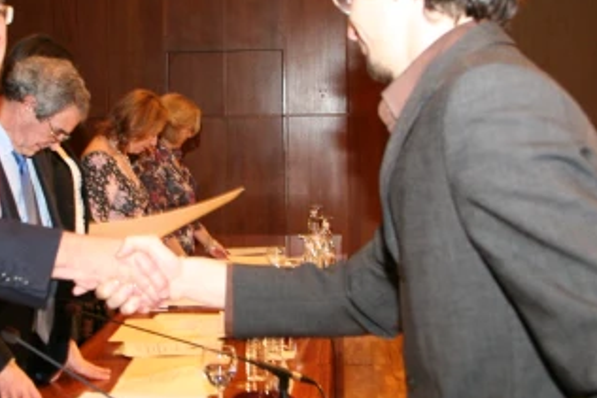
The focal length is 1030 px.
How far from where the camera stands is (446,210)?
125 cm

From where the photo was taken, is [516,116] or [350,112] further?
[350,112]

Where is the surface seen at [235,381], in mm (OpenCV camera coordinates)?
(-164, 462, 2651)

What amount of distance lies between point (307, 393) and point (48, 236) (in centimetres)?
102

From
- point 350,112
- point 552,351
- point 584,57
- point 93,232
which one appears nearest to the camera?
point 552,351

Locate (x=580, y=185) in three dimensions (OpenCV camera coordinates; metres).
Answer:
(0.30, -0.02, 1.15)

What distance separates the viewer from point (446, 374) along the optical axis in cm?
129

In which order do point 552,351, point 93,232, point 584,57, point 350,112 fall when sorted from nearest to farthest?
point 552,351
point 93,232
point 350,112
point 584,57

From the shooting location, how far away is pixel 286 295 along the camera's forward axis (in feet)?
5.98

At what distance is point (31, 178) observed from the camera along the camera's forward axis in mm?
3526

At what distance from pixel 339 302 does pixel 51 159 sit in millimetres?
2401

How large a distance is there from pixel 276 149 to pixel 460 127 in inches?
234

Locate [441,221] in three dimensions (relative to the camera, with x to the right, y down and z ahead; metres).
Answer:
(0.17, 0.03, 1.26)

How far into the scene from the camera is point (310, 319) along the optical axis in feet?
5.97

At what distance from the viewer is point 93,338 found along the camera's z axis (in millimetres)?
3266

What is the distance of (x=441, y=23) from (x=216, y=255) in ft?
11.5

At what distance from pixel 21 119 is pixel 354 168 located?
153 inches

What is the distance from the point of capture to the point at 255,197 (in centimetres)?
716

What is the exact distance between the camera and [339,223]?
280 inches

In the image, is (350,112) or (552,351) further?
(350,112)

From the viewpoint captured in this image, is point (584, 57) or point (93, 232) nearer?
point (93, 232)

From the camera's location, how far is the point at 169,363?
2.88 metres

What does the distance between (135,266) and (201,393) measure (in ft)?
2.39
